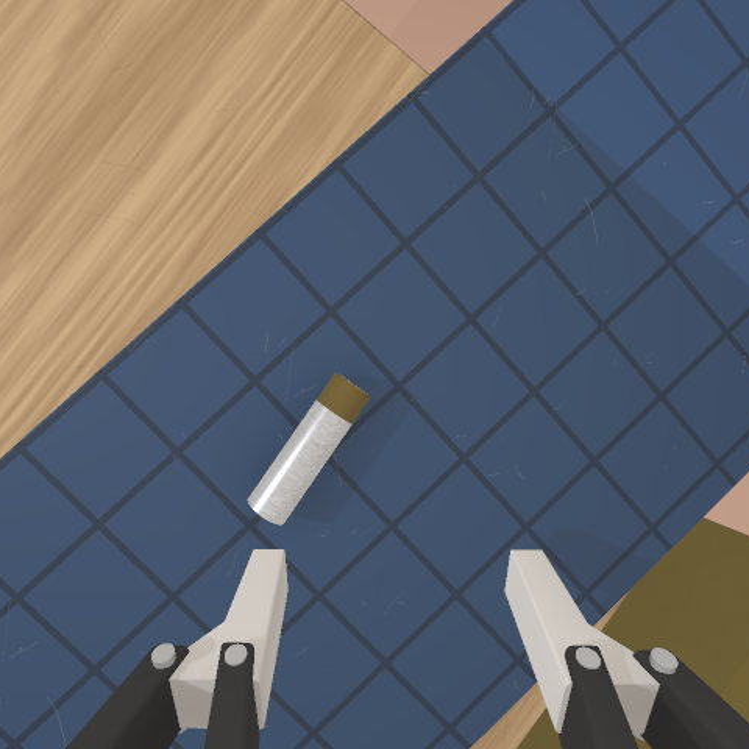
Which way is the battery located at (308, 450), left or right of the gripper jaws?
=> left
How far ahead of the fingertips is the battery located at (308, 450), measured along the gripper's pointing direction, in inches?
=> roughly 2.5 inches
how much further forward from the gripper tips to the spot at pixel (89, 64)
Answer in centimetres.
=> roughly 12.6 centimetres
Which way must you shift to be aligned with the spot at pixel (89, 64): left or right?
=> left
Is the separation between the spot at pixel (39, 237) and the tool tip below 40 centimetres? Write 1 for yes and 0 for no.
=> 1
